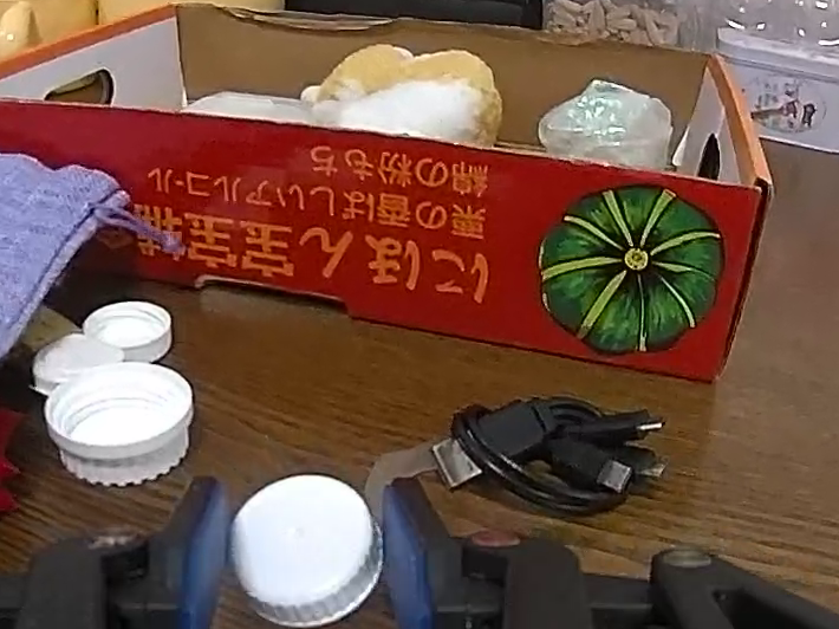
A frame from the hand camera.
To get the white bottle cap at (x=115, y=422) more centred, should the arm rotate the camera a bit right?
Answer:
no
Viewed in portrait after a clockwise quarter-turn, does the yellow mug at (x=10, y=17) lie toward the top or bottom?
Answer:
top
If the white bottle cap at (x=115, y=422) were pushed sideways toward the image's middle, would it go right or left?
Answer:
right
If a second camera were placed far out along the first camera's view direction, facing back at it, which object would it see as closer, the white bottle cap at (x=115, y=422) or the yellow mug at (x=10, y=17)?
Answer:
the yellow mug
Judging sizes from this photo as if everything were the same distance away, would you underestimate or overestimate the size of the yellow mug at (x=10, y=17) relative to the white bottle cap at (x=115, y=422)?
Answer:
underestimate
